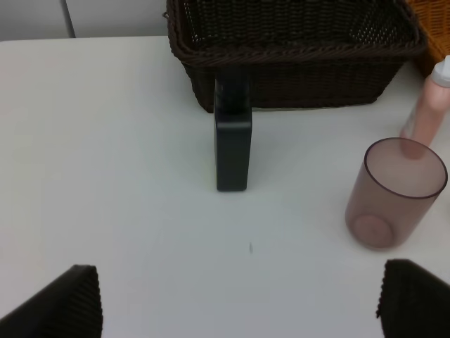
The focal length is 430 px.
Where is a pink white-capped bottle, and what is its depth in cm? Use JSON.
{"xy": [424, 122], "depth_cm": 46.3}
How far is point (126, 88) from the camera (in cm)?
56.8
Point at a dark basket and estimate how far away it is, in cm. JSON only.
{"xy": [310, 53], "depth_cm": 46.6}
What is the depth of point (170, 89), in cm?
57.0
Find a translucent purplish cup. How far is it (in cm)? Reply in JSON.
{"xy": [399, 184], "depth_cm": 40.8}
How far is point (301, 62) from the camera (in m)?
0.472
